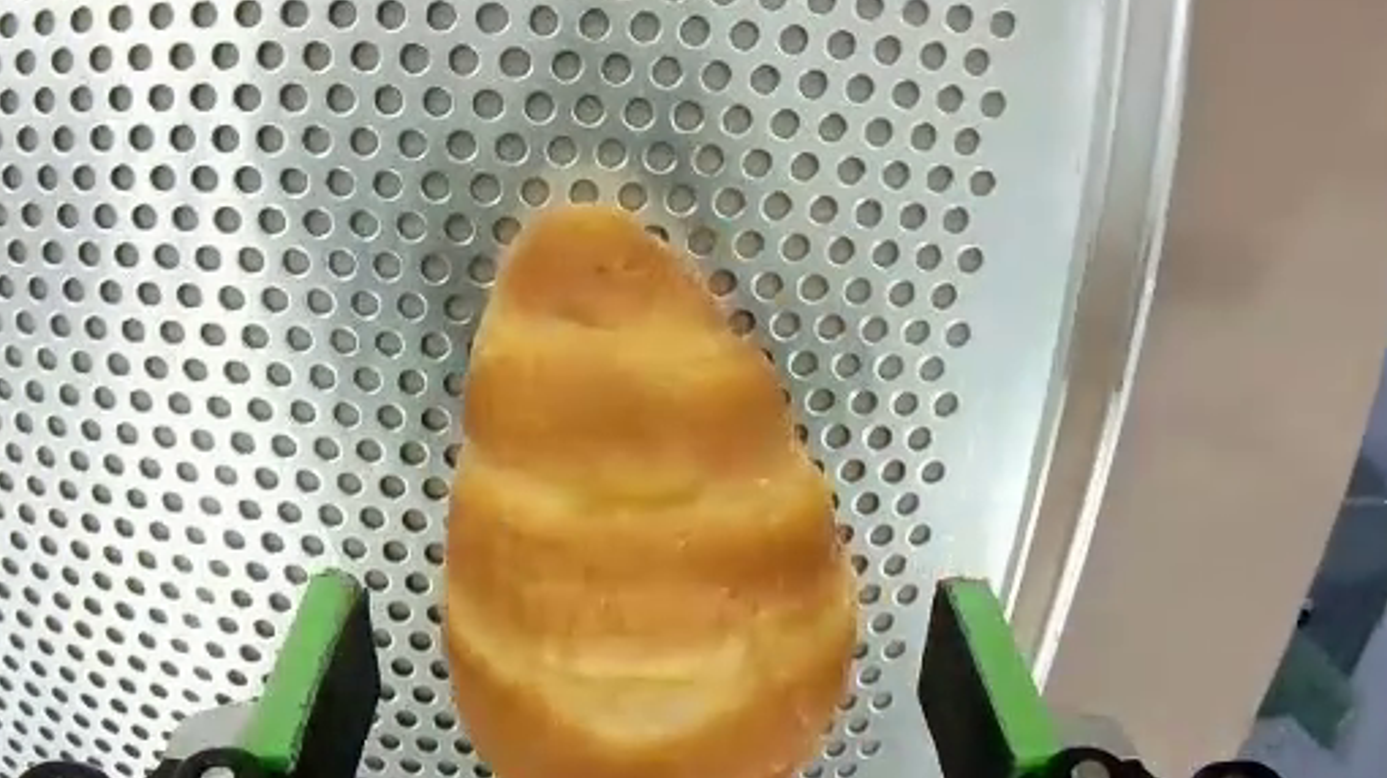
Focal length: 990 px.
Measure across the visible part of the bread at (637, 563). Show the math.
True span: about 6.4 cm
Edge pixels: (447, 553), (852, 575)
Span in the image = sqrt((852 - 447)^2 + (575 - 553)^2) = 406 px
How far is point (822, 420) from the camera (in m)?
0.177
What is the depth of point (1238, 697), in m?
0.211
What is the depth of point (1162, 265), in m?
0.172
